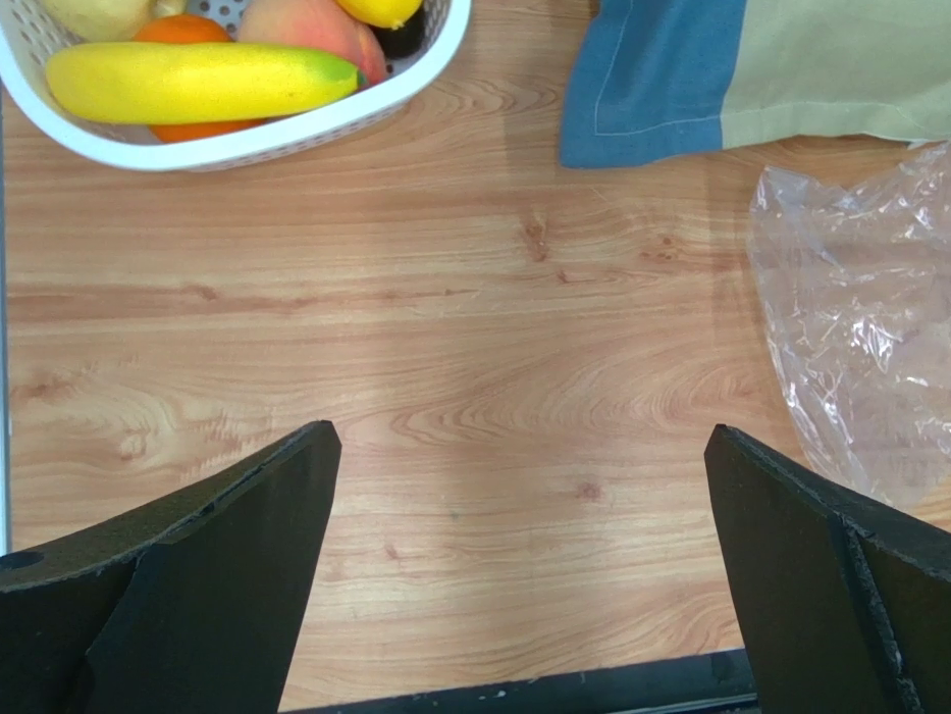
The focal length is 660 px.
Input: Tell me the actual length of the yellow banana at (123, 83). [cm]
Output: 14.9 cm
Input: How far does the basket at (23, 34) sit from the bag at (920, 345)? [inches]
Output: 23.1 in
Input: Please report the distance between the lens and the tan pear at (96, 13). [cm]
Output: 34.6 cm
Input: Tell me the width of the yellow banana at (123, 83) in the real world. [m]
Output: 0.035 m
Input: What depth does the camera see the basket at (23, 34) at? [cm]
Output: 33.5 cm
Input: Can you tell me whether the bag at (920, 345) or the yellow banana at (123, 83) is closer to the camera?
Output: the yellow banana
